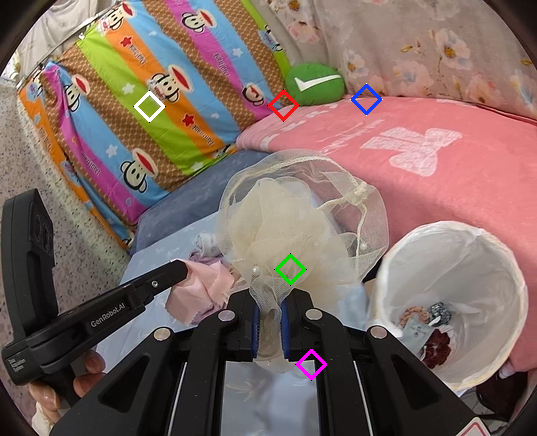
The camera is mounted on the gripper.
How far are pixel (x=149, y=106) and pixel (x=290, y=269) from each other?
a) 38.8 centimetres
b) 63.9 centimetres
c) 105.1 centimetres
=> c
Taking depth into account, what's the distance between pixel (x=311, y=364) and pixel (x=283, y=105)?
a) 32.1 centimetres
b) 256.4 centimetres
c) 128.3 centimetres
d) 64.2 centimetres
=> c
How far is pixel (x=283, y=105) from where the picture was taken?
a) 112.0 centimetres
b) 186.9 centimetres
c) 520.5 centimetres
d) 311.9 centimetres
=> a
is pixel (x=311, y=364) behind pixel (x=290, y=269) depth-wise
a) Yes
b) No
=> a
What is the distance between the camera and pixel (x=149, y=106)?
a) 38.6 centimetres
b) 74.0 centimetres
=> b
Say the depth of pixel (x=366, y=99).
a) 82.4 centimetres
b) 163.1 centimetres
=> a
